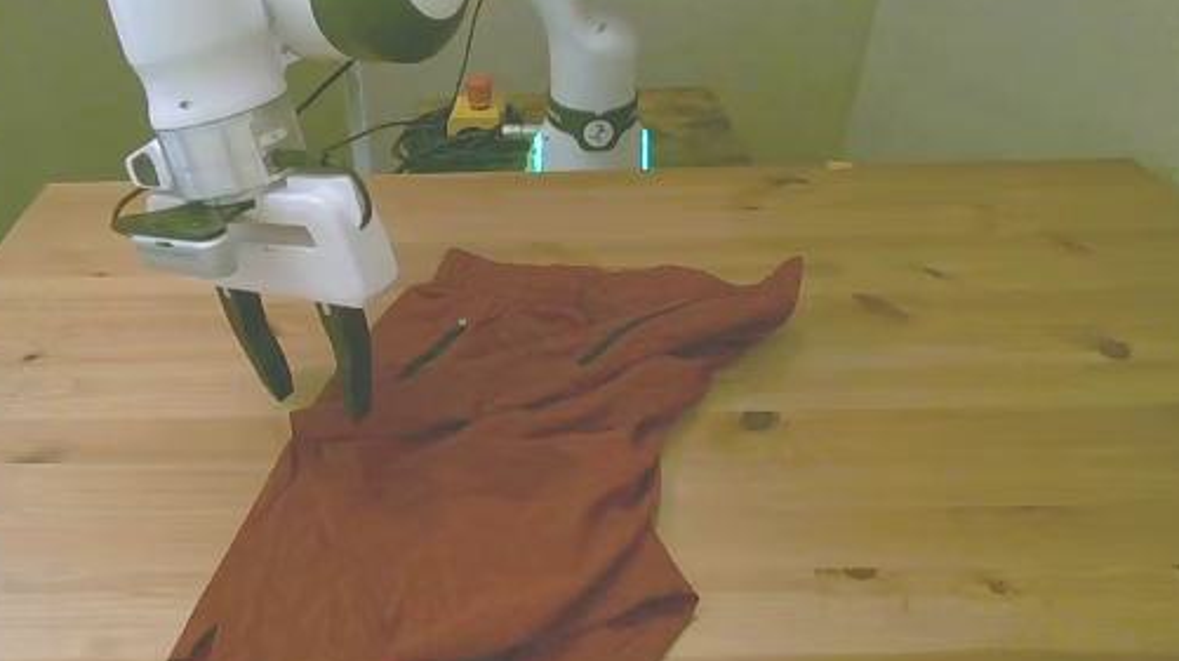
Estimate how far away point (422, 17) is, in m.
0.527
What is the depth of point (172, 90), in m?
0.540
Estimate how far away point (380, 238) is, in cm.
56.0
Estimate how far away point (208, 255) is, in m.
0.637
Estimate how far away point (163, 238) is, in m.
0.660
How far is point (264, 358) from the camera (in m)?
0.677
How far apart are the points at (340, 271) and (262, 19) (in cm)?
15.6
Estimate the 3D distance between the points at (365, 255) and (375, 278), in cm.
1.6
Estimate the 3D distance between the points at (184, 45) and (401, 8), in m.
0.124
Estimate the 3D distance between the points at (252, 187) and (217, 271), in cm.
10.3
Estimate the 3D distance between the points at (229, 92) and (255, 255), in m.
0.112
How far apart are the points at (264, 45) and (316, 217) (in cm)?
11.0
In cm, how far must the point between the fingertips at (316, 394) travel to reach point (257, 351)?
5.3
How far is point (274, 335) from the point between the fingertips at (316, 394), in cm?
5.5
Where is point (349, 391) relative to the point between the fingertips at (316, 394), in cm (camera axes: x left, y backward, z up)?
-2.9, 4.7, 0.9
